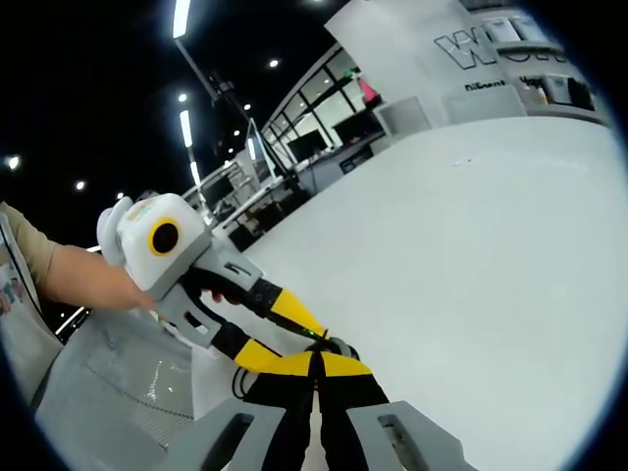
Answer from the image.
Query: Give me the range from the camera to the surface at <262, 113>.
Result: 3184 millimeters
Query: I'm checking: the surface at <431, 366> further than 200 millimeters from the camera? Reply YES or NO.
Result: NO
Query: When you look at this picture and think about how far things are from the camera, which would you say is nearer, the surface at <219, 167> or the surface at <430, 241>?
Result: the surface at <430, 241>
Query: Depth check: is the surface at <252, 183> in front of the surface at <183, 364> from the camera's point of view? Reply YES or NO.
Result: NO
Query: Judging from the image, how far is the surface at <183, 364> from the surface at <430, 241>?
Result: 395 millimeters
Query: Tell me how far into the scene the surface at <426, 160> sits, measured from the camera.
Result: 431 millimeters
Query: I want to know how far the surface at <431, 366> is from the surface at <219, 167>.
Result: 5016 millimeters
